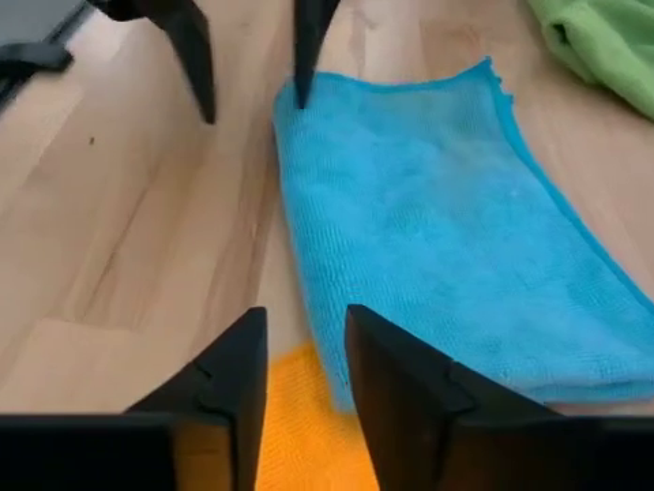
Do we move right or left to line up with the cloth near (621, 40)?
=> right
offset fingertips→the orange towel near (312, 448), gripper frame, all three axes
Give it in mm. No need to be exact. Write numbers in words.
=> seven millimetres right / sixty-seven millimetres down / twenty-seven millimetres forward
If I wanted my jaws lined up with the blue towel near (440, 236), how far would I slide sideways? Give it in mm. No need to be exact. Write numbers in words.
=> seventy-nine millimetres right
